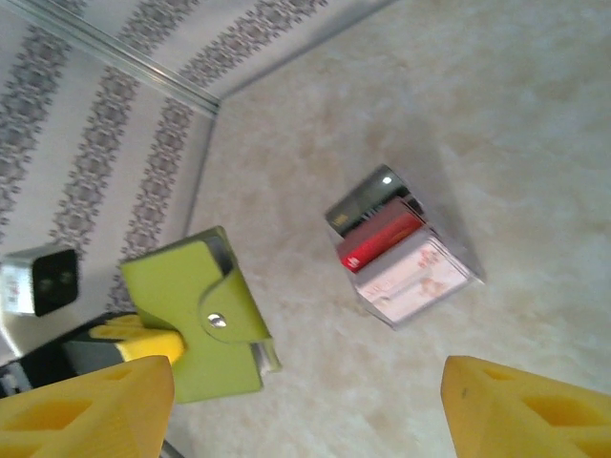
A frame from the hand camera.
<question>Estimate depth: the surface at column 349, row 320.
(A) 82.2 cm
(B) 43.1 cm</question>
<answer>B</answer>
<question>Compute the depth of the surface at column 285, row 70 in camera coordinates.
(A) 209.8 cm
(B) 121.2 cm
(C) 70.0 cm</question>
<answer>C</answer>
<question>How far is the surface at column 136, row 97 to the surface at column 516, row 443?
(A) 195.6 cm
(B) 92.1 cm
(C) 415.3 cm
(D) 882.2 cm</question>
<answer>B</answer>
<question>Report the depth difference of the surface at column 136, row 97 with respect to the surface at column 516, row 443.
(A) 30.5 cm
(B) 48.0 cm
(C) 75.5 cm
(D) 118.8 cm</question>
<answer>C</answer>
